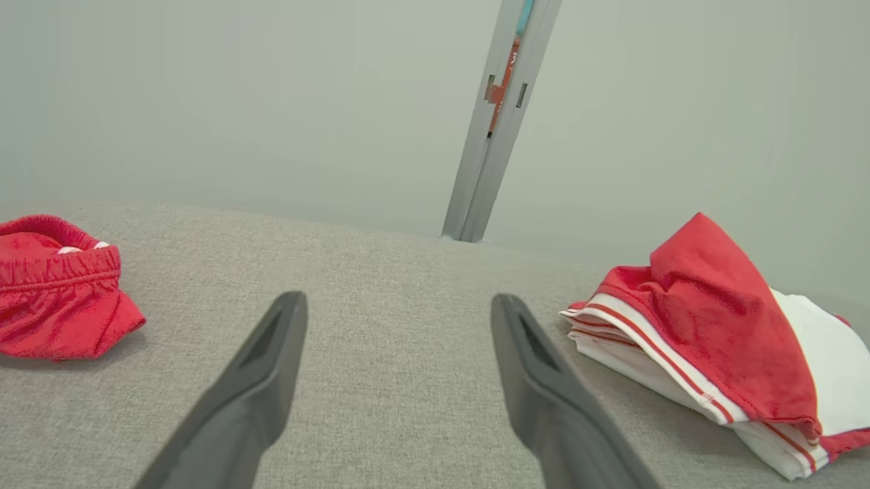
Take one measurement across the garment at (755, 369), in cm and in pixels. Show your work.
Physical span ≈ 17.0 cm
Opposite edges: (620, 267), (857, 447)
Span in the image = √((857 - 620)² + (447 - 267)²) = 298 px
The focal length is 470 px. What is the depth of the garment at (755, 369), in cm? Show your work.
Distance from the camera = focal length × physical span / span in the image = 470 × 17.0 / 298 = 26.8 cm
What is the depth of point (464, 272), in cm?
40.5
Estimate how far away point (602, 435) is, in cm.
7.0
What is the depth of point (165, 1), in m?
0.593
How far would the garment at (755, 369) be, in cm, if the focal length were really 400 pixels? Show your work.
Distance from the camera = focal length × physical span / span in the image = 400 × 17.0 / 298 = 22.8 cm
